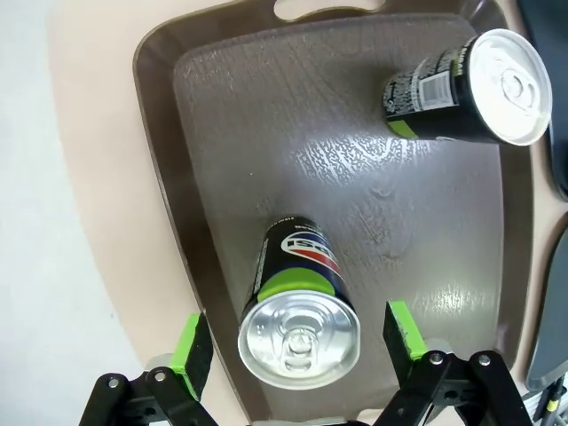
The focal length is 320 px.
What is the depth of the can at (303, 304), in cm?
13.5
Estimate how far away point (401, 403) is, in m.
0.077
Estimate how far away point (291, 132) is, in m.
0.220
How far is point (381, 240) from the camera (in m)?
0.242
